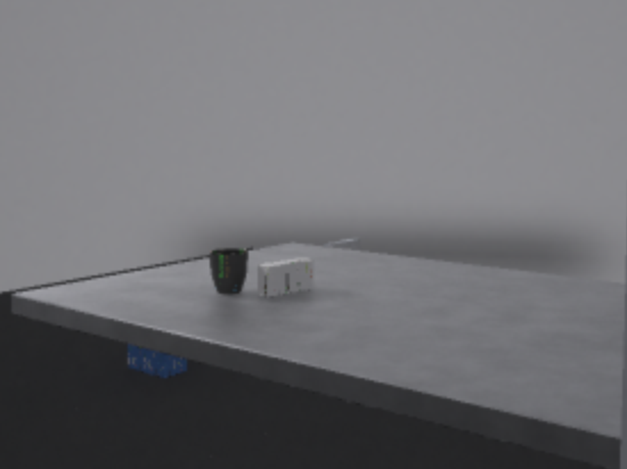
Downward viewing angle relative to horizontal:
8 deg
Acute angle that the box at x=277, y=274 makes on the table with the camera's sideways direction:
39 deg
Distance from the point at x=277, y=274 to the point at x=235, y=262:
6 centimetres
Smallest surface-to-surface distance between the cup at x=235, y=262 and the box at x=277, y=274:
2 centimetres
